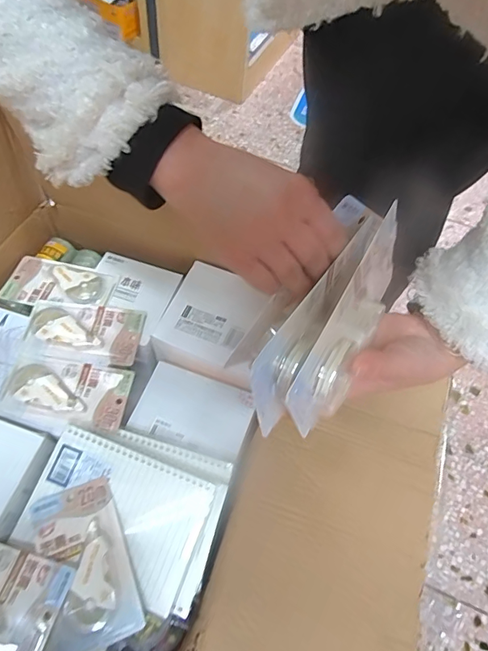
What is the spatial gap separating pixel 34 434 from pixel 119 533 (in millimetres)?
157

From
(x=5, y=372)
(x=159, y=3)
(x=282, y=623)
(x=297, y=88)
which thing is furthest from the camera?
(x=297, y=88)

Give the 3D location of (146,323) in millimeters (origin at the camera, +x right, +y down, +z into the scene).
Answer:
(-144, -2, 633)

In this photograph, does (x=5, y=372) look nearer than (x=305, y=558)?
No

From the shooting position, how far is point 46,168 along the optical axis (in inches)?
11.94

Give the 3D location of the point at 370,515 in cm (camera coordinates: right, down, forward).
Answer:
(14.5, 22.0, 49.7)

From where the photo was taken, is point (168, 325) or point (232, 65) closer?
point (168, 325)

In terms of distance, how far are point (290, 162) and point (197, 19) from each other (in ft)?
1.668

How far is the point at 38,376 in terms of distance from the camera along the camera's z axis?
572mm

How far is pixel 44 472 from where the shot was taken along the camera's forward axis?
0.520 meters

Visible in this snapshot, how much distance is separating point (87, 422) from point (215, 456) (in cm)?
16.9

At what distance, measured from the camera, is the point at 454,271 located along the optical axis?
0.326 meters

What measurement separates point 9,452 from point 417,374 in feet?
1.523

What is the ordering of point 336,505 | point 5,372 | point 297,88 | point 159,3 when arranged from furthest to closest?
point 297,88, point 159,3, point 5,372, point 336,505

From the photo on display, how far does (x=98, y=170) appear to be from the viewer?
0.290m

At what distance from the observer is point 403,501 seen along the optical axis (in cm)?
50.6

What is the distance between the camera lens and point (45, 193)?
27.26 inches

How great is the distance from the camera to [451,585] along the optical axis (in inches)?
28.56

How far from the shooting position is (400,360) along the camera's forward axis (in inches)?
12.05

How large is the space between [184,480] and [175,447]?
0.163ft

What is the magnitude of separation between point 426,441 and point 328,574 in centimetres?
20.3

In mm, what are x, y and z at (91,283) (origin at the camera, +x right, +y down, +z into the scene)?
(-230, -63, 651)

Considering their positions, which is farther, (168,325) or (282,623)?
(168,325)
